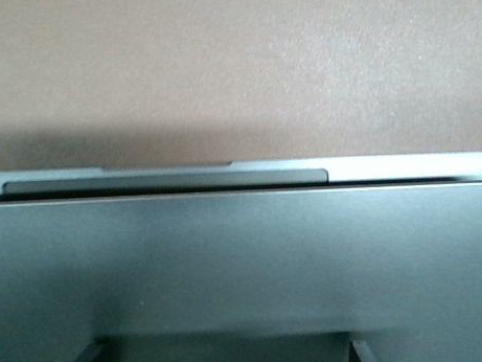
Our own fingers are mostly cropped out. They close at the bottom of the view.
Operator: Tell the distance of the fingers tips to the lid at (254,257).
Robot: Around 1.8 inches.
